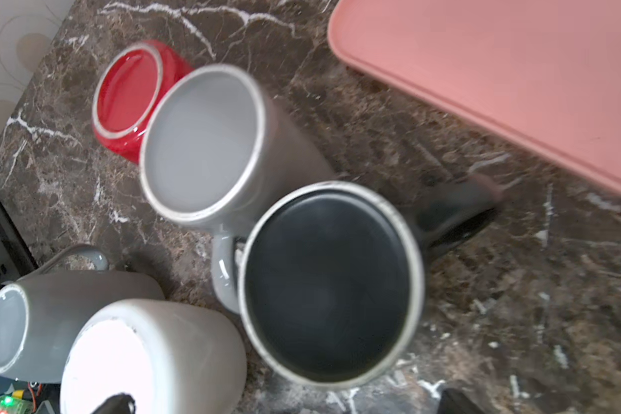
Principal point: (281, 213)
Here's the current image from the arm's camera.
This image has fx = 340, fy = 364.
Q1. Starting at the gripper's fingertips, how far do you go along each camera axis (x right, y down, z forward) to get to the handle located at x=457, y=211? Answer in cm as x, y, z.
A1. (7.2, -5.3, 4.4)

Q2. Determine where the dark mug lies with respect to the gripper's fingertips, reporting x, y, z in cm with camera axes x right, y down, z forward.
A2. (2.2, -3.6, 4.5)

